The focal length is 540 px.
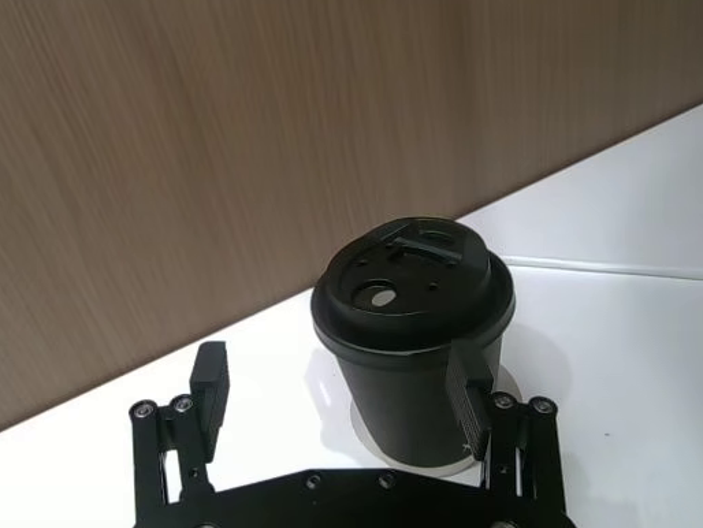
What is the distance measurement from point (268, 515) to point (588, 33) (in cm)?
50.9

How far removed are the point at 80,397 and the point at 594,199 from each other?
1.434 feet

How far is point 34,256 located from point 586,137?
0.496 meters

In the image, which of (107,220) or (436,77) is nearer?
(107,220)

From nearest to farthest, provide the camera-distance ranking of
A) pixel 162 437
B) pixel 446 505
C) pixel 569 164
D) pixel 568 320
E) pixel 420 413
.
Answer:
pixel 446 505
pixel 162 437
pixel 420 413
pixel 568 320
pixel 569 164

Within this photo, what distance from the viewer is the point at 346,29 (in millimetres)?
361

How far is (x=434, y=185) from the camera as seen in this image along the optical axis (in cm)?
45.2

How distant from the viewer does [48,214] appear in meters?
0.310

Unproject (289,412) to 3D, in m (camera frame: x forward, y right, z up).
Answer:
(0.318, -0.037, -0.086)

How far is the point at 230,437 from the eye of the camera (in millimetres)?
307

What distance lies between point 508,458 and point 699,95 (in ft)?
2.117

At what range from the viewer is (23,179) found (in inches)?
11.71

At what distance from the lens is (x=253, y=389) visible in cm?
33.8

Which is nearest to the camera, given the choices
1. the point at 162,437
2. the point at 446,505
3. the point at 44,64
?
the point at 446,505

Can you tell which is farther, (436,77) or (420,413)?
(436,77)

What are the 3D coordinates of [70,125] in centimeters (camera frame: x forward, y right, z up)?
(29.9, -16.3, 8.0)

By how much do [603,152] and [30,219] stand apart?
52.5cm

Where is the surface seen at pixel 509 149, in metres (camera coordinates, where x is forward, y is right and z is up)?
(0.487, 0.141, 0.103)

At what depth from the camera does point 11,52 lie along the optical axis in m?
0.274

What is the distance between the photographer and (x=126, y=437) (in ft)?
1.055

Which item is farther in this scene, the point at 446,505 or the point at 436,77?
the point at 436,77

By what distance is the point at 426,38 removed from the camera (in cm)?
39.6

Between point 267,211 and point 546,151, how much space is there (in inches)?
11.29
